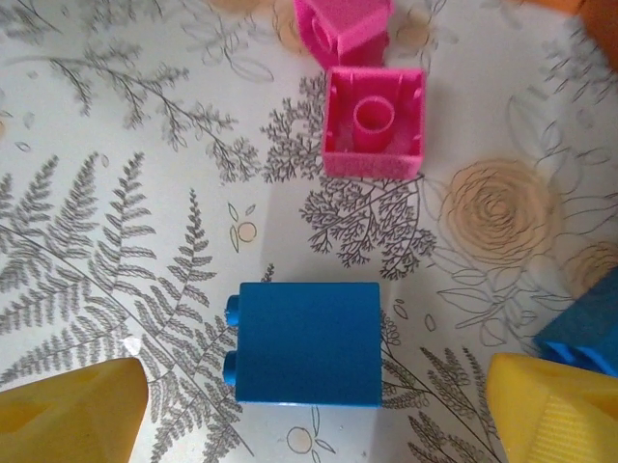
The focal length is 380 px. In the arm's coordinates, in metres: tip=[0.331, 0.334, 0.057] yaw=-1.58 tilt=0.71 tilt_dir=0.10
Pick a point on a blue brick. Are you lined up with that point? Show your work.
Blue brick: pixel (307, 351)
Spot straight below the gripper: (317, 373)
Gap right in the image ~ -0.003 m
Gap up in the image ~ 0.006 m
Image right, in the arm's axes = (cos(yaw), sin(yaw)) = (cos(-1.58), sin(-1.58)) = (-0.009, -1.000)
Image up, in the arm's axes = (-sin(yaw), cos(yaw)) = (1.000, -0.009)
Move = gap right * image right + gap up * image up = -0.003 * (-0.009, -1.000) + 0.006 * (1.000, -0.009) = (0.006, 0.003) m
Target = tip + move = (0.331, 0.334) + (0.006, 0.003) = (0.337, 0.337) m
Length of the move = sqrt(0.006**2 + 0.003**2) = 0.007 m
Lined up (within 0.02 m)? 0.007 < 0.02, so yes
